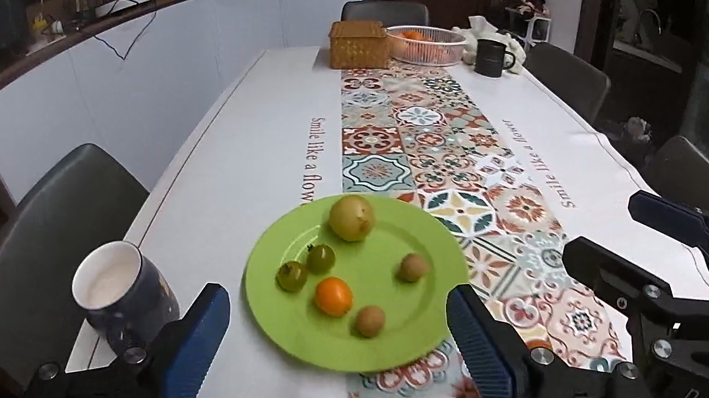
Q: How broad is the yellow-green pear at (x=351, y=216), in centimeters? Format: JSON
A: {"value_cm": 4.8}
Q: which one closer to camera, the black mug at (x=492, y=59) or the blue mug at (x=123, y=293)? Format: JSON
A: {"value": "blue mug"}
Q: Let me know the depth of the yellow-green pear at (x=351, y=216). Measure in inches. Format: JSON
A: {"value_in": 13.6}
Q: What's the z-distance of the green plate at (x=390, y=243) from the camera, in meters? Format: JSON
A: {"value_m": 0.367}
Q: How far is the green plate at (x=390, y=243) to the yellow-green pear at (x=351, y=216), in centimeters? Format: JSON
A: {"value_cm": 5.8}
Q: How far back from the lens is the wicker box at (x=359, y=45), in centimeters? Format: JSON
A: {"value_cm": 81.8}
